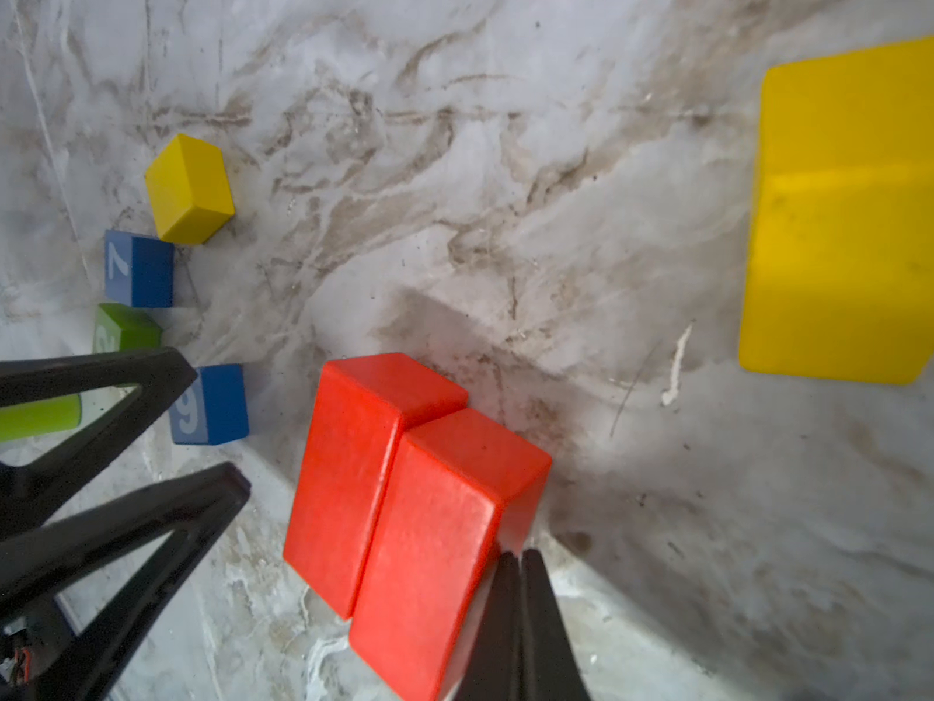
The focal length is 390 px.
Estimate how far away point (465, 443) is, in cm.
9.6
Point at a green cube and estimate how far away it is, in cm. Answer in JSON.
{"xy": [127, 328], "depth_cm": 18.6}
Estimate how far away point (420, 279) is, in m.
0.123
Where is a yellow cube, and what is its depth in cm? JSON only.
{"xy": [188, 188], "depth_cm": 15.0}
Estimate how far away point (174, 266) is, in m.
0.187
